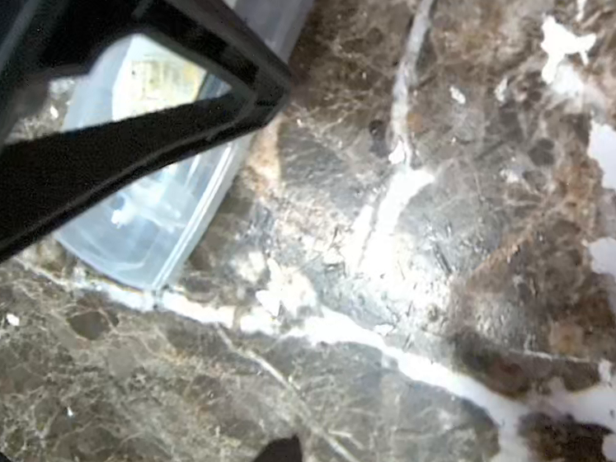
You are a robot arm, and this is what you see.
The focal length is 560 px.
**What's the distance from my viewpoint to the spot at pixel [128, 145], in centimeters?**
11.5 cm

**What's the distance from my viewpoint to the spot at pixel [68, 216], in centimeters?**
10.8 cm

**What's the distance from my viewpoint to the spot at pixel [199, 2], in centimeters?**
8.5 cm

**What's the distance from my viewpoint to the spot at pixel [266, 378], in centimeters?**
16.2 cm

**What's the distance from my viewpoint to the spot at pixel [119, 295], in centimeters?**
18.7 cm

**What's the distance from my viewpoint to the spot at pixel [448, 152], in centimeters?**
12.4 cm

